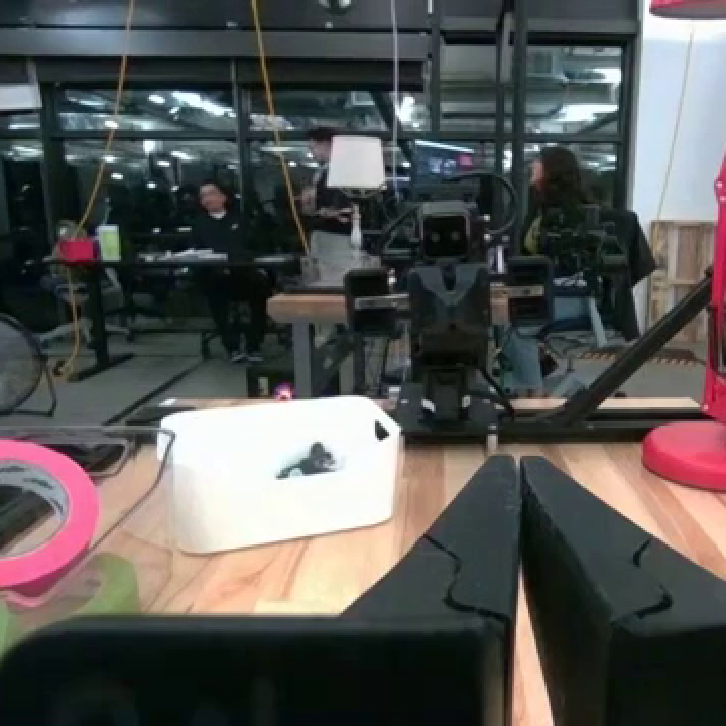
Measured across, the white bin at column 243, row 507 comes to 7.0 inches.
